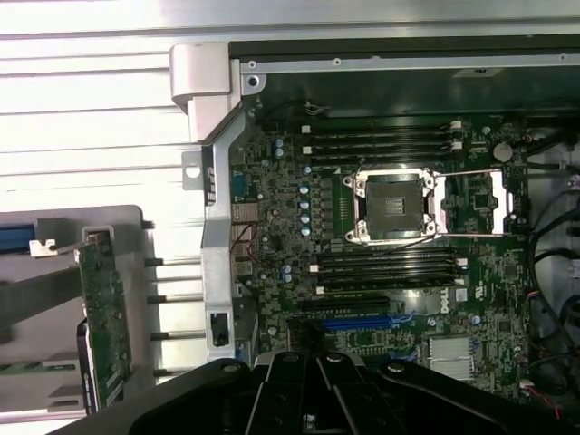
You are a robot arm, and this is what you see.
### From the camera, how far is the surface at (308, 186), in cm? Number only.
35.6

### What's the straight distance from the surface at (55, 206) over to the surface at (310, 302), in cm? Number only.
28.5

### The surface at (55, 206) is it farther from camera than the surface at (279, 366)?
yes

### Is distance camera to the surface at (310, 302) smaller than 80 cm?
yes

### Could you tell me how far apart the surface at (320, 212) and the surface at (279, 366) really are, in cm? Number only.
26.2

### Estimate depth: the surface at (321, 266). I need it in cm. Number only.
35.5

### I'd like the distance from the camera to the surface at (320, 212). I need it in cm. Number only.
35.7

